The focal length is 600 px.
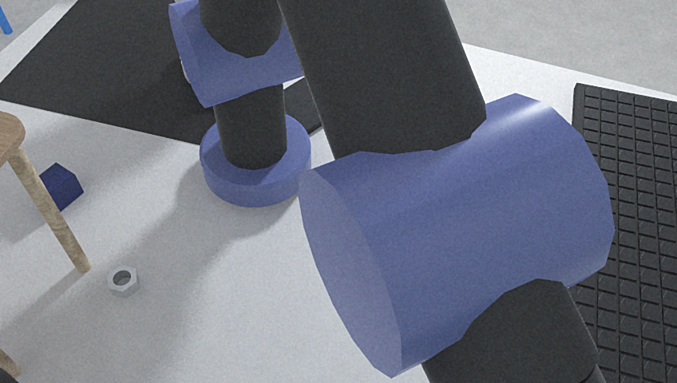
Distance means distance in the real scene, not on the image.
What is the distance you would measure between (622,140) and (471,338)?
0.53 metres

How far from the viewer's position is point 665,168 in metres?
0.64

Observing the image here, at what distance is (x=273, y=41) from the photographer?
0.49m

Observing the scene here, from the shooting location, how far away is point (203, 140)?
634 mm

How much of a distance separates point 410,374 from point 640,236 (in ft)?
0.89

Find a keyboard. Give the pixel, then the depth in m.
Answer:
(643, 238), 0.586 m

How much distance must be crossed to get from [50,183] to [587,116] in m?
0.59

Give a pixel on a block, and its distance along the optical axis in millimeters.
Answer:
(61, 185), 599 millimeters

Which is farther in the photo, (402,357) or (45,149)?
(45,149)

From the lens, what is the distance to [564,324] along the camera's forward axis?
22.5 cm

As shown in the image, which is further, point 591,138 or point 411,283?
point 591,138

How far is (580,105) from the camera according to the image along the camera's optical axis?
0.70 meters

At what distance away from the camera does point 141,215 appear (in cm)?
61.4

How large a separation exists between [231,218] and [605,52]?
1628 mm

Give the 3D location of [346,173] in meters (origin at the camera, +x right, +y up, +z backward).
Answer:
(0.003, 0.007, -0.220)

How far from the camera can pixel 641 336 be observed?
524mm

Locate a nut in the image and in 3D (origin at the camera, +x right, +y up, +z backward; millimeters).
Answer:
[119, 276], at (-206, -80, -563)

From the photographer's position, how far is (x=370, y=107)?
0.23m

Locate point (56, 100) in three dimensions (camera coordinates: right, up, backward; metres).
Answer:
(-0.338, 0.109, -0.715)

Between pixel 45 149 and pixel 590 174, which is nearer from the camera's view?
pixel 590 174
